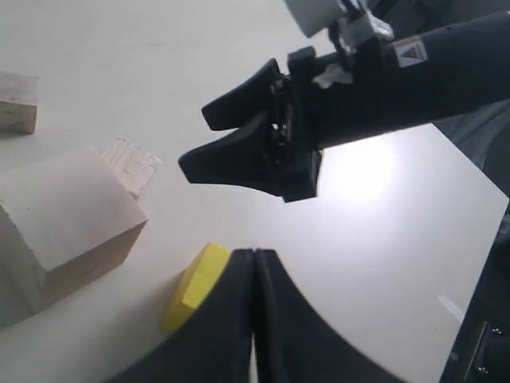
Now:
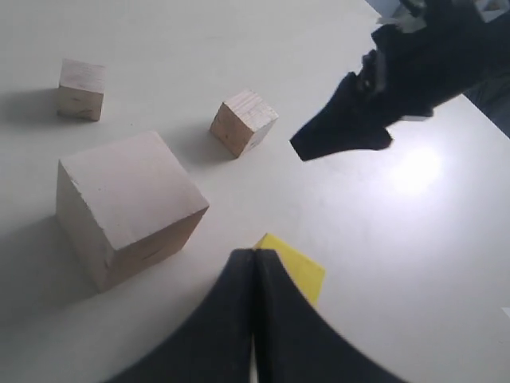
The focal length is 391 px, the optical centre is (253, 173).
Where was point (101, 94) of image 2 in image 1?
[34, 106]
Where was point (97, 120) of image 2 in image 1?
[31, 132]
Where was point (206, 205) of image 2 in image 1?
[145, 219]
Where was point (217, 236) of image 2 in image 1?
[161, 247]
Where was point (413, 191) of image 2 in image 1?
[354, 192]
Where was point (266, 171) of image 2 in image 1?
hidden
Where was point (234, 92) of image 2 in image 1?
[179, 100]
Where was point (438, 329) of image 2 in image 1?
[377, 323]
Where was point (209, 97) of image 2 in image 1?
[152, 106]
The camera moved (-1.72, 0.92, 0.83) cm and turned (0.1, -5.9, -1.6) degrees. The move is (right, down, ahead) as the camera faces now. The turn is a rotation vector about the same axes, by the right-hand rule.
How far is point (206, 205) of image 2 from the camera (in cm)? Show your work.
Match in image 1: (145, 219)
Lens distortion: small
Corrected for the turn = (145, 219) rotated by (-0.1, 5.9, 1.6) degrees = (186, 216)
Shift in x = 186 - 206 = -20 px
Pixels from centre = 186 - 253 = -67 px
Depth = (focal length * move right - pixels from centre * move ahead) / shift = (391 * (-1.72) - (-67) * 0.83) / (-20) = (-672.52 - (-55.61)) / (-20) = -616.91 / (-20) = 30.8 cm
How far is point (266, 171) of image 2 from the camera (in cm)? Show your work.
Match in image 1: hidden, so can't triangulate
Estimated depth ≈ 46.0 cm
